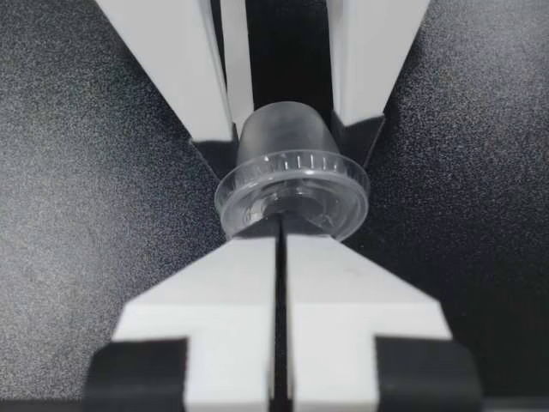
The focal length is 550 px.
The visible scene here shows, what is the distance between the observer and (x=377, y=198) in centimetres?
18.3

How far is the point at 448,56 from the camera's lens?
19.1 centimetres

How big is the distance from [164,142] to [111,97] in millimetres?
27

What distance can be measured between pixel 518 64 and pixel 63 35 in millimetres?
164

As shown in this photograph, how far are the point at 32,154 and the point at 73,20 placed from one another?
5.3cm

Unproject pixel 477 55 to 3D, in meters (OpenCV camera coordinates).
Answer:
(0.072, -0.056, 0.191)

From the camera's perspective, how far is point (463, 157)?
18.4 cm

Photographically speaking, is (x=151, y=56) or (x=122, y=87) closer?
(x=151, y=56)

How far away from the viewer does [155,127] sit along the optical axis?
0.193 meters

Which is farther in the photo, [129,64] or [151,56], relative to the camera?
[129,64]

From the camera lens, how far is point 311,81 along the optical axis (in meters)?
0.192

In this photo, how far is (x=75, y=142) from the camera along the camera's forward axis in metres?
0.193

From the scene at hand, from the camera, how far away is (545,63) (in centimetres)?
18.9

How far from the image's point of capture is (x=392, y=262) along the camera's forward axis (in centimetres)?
17.8

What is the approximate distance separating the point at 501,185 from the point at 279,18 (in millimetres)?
97

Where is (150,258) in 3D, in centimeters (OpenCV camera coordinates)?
(-4.1, 1.5, 18.3)

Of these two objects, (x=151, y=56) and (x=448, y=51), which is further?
(x=448, y=51)

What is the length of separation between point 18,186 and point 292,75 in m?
0.104

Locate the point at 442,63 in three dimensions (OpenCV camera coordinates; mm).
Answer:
(60, -53, 191)

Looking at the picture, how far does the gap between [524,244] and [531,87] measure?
0.055 metres

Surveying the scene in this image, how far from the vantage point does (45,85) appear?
0.199m
